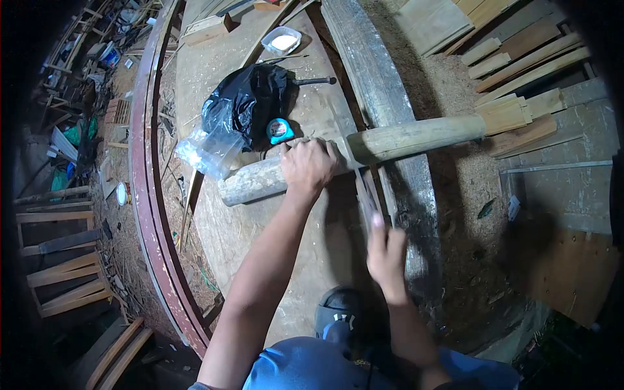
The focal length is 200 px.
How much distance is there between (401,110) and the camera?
46.6 cm

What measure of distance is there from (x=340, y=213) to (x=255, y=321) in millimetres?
313

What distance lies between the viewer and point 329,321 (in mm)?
444

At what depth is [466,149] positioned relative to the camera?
97.6 centimetres

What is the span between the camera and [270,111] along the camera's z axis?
42.0cm

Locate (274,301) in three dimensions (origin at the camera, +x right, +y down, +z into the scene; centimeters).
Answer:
(-7.1, 15.7, 28.0)

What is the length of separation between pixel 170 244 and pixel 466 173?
5.013 feet

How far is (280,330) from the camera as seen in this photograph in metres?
0.493

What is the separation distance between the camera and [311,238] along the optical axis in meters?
0.485

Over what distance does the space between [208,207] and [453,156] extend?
1210mm

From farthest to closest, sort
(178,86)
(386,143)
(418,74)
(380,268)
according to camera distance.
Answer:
(418,74) → (178,86) → (386,143) → (380,268)

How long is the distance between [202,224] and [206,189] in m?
0.097

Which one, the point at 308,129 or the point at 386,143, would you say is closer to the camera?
the point at 386,143

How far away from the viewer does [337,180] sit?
18.51 inches

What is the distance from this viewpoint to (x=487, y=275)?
3.657 ft

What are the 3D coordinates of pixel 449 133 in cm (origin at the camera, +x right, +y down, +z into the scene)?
(31.8, -16.4, 39.5)

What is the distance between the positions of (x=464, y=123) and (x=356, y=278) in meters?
0.504

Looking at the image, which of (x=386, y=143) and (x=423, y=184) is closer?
(x=386, y=143)

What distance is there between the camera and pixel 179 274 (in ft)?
1.757

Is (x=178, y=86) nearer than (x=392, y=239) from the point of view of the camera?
No

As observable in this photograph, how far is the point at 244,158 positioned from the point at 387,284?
1.385 feet

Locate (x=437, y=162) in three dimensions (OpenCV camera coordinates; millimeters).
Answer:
(645, -210, 951)

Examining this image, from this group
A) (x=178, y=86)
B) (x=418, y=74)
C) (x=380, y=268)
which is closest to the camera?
(x=380, y=268)
